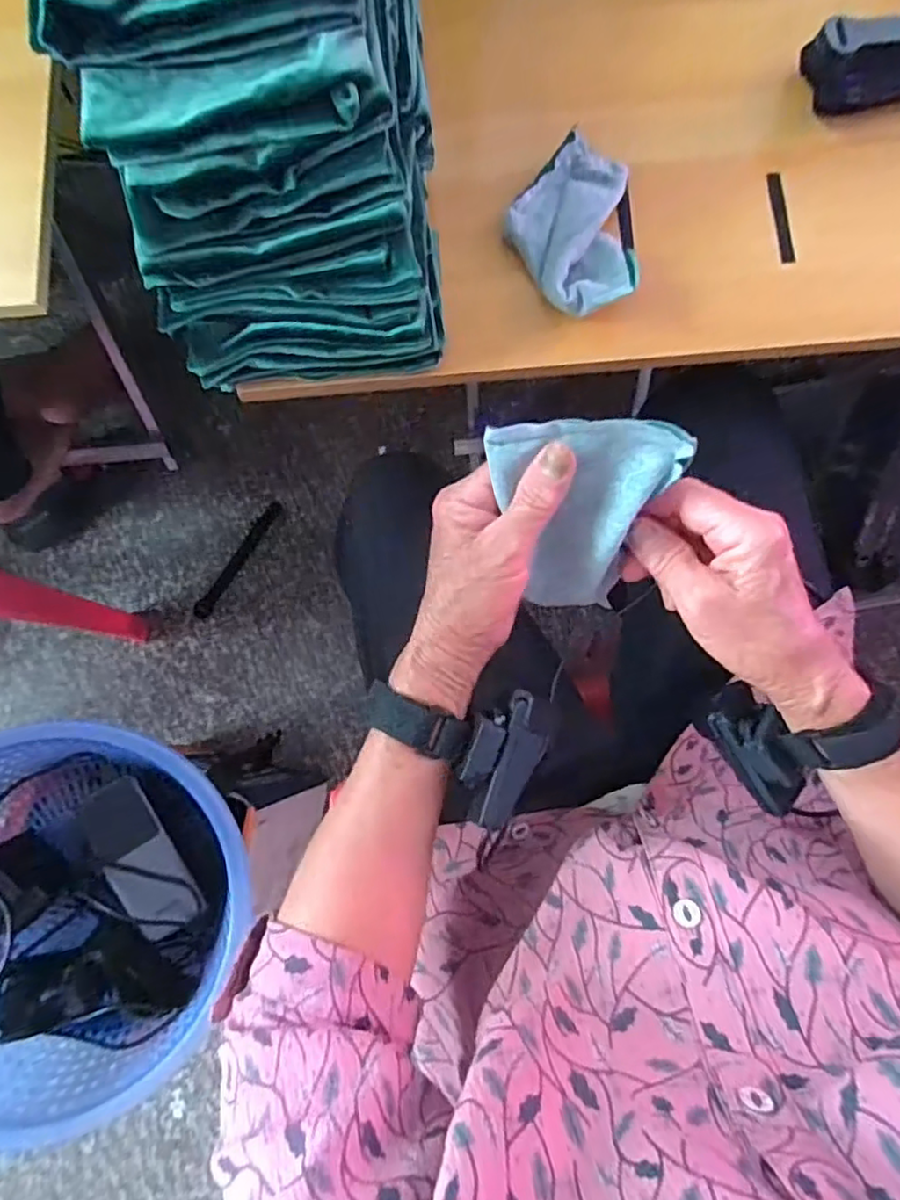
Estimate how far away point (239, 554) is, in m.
0.951
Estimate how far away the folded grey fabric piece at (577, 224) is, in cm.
46.0
